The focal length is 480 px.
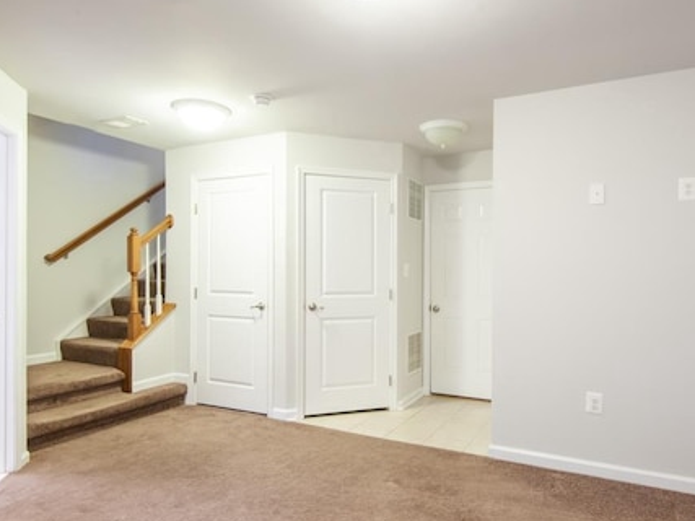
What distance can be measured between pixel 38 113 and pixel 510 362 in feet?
11.9

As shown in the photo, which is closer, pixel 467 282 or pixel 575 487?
pixel 575 487

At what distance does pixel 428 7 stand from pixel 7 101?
2.39m

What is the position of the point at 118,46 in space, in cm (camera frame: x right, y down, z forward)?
(-110, -104, 243)

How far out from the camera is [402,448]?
3214mm

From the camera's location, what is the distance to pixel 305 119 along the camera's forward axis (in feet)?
11.7

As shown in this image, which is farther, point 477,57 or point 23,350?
point 23,350

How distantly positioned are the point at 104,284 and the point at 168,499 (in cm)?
299

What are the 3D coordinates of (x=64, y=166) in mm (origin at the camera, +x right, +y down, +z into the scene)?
(-2589, -862, 4664)

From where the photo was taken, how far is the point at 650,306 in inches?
99.9

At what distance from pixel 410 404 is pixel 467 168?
222 centimetres

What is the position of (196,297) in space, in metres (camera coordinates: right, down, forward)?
(-1.32, 0.33, 4.36)

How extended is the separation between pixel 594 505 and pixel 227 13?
290 cm

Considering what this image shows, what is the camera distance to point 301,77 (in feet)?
9.04

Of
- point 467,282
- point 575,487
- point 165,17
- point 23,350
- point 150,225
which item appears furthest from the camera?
point 150,225

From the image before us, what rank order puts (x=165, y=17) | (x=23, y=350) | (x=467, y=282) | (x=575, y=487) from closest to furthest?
(x=165, y=17)
(x=575, y=487)
(x=23, y=350)
(x=467, y=282)

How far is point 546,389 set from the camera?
9.27 ft

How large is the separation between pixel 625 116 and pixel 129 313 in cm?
417

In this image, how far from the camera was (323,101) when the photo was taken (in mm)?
3152

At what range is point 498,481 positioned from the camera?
8.73ft

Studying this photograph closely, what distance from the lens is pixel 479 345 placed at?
172 inches

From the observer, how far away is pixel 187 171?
4.44 m
